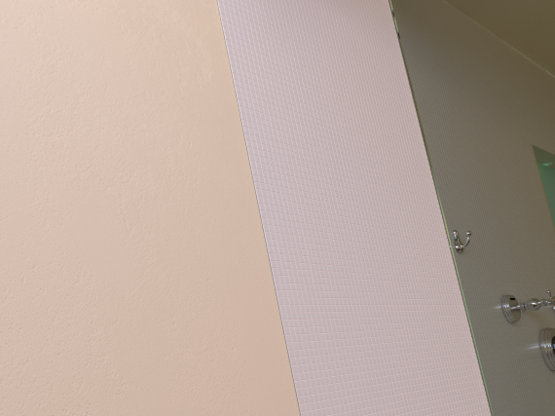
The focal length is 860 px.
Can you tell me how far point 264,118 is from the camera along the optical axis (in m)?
2.22

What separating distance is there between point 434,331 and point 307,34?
975mm

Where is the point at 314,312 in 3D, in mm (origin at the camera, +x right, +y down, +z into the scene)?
(93, 258, 2119)

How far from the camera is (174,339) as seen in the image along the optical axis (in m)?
1.69

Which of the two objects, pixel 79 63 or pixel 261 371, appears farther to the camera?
pixel 261 371

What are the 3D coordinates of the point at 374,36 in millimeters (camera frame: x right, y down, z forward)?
(332, -584, 2974)

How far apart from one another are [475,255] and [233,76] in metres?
1.14

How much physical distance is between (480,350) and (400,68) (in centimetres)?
102

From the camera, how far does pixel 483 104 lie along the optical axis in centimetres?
291

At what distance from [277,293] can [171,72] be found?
56 cm

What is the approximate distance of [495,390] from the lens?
9.10 feet

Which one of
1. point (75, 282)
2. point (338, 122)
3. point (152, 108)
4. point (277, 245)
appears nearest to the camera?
point (75, 282)

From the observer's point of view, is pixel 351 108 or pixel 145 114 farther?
pixel 351 108

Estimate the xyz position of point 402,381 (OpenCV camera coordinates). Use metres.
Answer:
(0.35, 0.48, 2.37)

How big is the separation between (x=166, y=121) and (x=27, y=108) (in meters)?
0.38

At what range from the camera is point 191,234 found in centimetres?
183

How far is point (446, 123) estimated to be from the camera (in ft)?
9.78

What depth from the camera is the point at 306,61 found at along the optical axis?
2.50 m

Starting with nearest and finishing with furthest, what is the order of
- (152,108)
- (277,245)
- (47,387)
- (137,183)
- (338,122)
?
(47,387), (137,183), (152,108), (277,245), (338,122)

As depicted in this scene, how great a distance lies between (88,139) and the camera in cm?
168

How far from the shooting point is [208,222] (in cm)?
189

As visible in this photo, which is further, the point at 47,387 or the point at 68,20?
the point at 68,20

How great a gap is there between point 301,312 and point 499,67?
1294 millimetres
